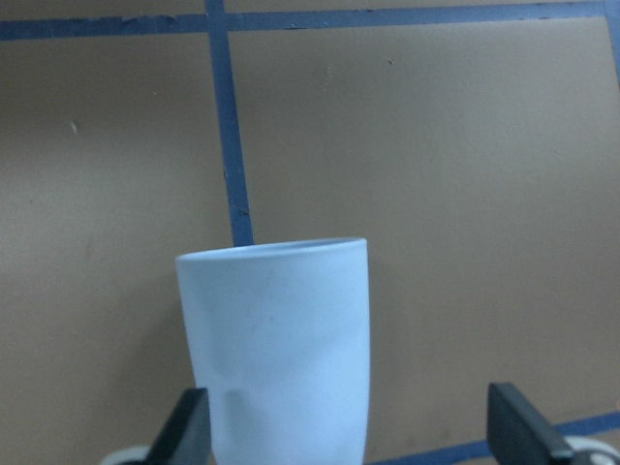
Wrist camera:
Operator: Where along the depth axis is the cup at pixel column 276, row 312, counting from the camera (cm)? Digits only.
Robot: 15.3
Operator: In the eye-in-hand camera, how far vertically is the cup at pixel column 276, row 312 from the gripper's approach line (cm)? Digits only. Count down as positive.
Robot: -3.2
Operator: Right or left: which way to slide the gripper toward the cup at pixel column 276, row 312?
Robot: left
